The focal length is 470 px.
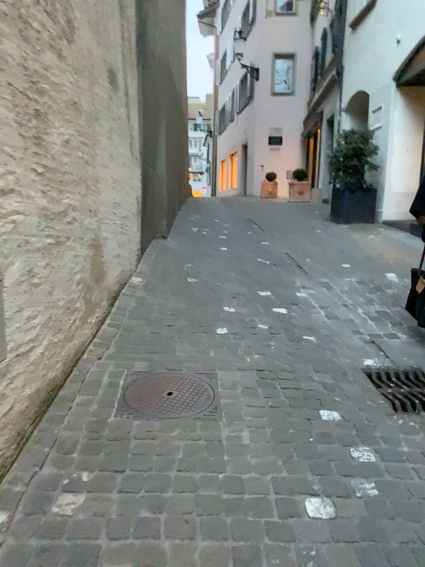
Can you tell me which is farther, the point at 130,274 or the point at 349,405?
the point at 130,274

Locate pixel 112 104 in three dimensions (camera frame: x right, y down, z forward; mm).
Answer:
(-767, -1344, 3645)

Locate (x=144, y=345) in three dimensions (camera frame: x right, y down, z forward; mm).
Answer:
(-430, 433, 2980)

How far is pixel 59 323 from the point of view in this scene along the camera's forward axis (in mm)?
2242

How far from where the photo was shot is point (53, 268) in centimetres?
214

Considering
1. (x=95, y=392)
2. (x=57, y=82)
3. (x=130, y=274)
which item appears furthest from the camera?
(x=130, y=274)

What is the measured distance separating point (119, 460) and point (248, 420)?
64cm

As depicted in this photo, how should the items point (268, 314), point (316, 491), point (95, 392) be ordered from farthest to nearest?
point (268, 314) → point (95, 392) → point (316, 491)

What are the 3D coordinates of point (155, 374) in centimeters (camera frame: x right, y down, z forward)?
(-32, 55, 264)

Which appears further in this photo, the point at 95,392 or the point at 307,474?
the point at 95,392

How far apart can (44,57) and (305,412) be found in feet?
6.64

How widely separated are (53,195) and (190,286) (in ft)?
7.28

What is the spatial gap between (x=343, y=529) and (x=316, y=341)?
5.49ft

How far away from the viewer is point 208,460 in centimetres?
190

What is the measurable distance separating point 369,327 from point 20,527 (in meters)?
2.67

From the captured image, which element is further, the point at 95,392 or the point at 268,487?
the point at 95,392

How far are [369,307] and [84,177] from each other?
2492 millimetres

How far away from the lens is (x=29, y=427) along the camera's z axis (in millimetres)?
1906

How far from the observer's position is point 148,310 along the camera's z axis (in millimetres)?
3576

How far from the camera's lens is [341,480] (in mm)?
1812

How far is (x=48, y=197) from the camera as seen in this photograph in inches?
81.8

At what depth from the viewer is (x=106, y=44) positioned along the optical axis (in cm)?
336

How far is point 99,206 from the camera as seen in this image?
307cm
